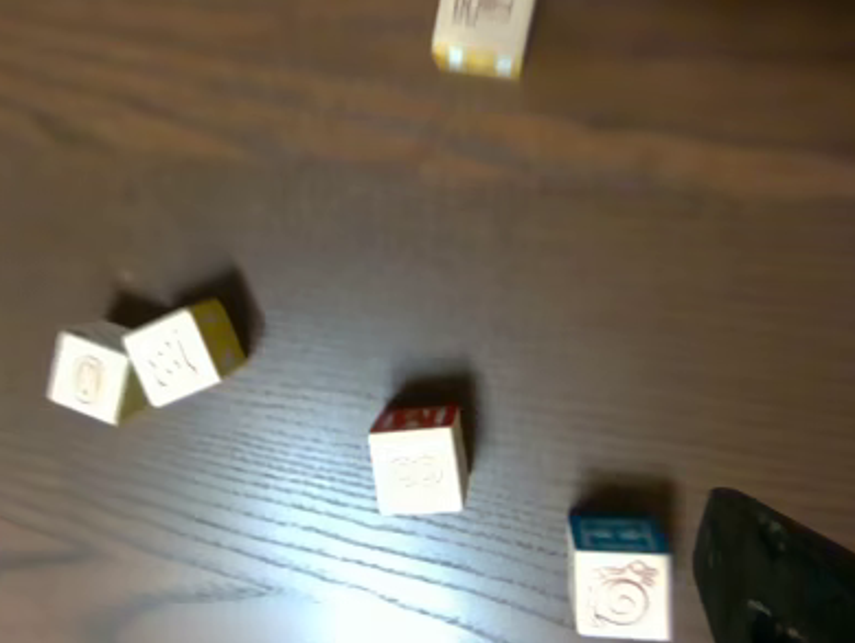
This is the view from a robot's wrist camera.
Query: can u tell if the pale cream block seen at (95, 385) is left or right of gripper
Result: Left
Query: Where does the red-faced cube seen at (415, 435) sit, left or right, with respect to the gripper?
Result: Right
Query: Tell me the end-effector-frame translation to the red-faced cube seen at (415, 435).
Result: Right 2.9cm, then down 7.6cm, then forward 13.3cm
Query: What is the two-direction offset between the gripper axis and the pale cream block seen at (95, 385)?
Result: Left 9.2cm, then down 7.6cm
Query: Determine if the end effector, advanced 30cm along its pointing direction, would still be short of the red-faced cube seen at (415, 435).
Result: Nope
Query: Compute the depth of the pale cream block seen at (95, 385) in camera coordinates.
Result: 27.7cm
